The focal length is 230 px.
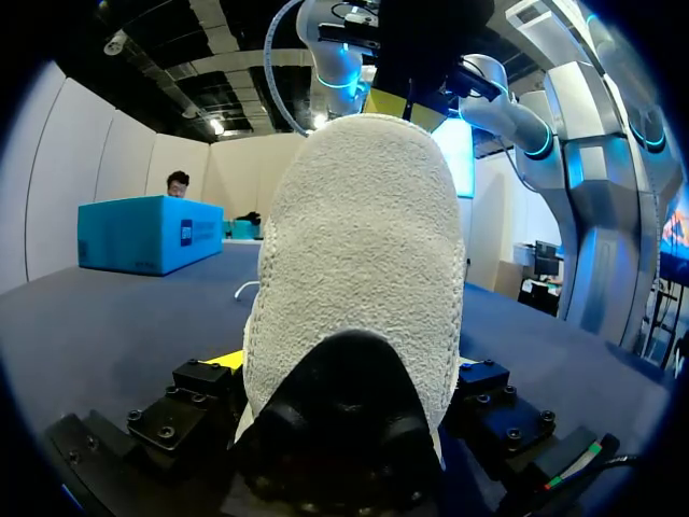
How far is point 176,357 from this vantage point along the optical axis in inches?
4.86

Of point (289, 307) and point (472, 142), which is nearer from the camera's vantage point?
point (289, 307)

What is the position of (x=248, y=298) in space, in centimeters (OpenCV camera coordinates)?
(-12.1, 4.5, 27.4)

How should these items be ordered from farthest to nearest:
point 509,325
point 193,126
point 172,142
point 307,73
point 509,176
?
point 193,126 > point 307,73 > point 509,176 > point 172,142 > point 509,325

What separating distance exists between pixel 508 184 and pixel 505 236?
29.45 inches

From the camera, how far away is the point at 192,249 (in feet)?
1.414

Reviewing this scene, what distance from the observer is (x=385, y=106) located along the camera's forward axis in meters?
0.122

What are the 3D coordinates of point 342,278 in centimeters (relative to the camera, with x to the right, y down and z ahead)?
(0.0, 0.3, 5.2)

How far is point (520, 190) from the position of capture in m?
2.252

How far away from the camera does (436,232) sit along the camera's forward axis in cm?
5.5

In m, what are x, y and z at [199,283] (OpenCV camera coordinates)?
(-0.223, 0.031, 0.305)

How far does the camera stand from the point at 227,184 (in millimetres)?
2298

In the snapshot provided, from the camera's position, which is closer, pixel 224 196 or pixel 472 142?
pixel 472 142

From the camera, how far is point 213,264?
45.4 centimetres

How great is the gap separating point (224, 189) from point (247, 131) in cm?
284.4

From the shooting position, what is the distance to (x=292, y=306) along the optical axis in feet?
0.173

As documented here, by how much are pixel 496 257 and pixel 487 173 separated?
1137 mm

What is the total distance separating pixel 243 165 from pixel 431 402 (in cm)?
275.9

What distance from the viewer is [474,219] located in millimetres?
2453

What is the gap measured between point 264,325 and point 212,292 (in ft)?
0.895

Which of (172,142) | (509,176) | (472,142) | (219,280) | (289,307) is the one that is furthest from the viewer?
(509,176)

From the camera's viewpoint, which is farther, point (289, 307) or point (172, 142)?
point (172, 142)

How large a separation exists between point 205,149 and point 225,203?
2.818 ft
